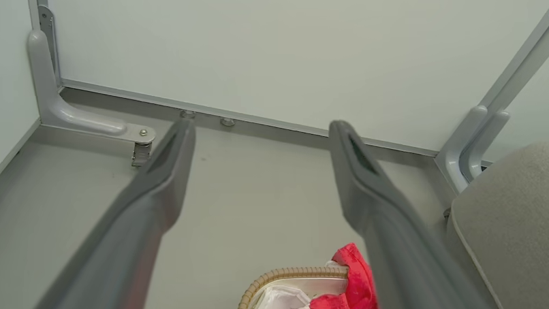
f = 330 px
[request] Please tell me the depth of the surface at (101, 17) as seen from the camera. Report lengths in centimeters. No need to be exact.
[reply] 63 cm
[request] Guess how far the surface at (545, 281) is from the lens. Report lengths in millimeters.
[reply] 499 mm
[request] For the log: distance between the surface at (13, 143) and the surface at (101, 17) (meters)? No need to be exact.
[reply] 0.29 m
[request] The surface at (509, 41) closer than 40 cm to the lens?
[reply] nope
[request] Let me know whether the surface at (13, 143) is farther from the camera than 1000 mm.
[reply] nope
